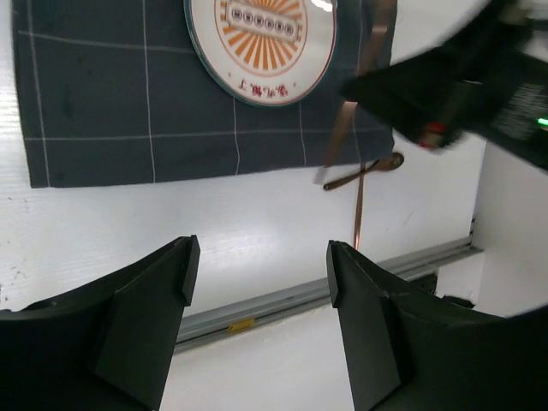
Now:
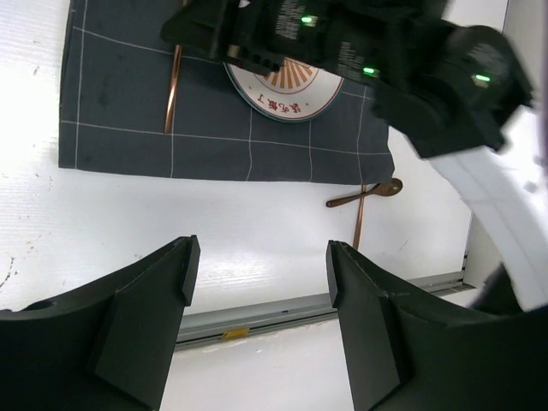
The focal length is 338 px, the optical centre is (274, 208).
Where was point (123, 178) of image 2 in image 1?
[103, 189]
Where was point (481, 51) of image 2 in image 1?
moved
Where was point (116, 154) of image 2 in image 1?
[91, 166]
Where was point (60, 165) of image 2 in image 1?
[32, 186]
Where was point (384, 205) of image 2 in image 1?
[386, 181]
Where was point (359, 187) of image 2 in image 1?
[357, 166]
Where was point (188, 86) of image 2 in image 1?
[160, 82]
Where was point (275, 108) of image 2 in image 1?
[259, 94]
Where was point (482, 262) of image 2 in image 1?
[490, 223]
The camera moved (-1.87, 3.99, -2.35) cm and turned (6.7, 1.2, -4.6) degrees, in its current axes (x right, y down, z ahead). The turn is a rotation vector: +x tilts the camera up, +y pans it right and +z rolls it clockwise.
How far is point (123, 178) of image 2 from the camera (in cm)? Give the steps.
Same point in image 1: (103, 189)
Lens distortion: small
Without the rotation = (103, 189) rotated by (-6.7, -1.2, 4.6) degrees = (95, 214)
Shift in y = 214 - 178 = 36 px
Pixels from centre = 214 - 208 = 6 px
Depth = (focal length × move down - pixels from centre × move ahead) / shift = (338 × 3.99 - 6 × (-2.35)) / 36 = (1348.62 - (-14.1)) / 36 = 1362.72 / 36 = 37.9 cm
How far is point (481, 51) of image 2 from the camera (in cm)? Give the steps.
Same point in image 1: it moved, so can't triangulate
Depth by eye ≈ 20.8 cm
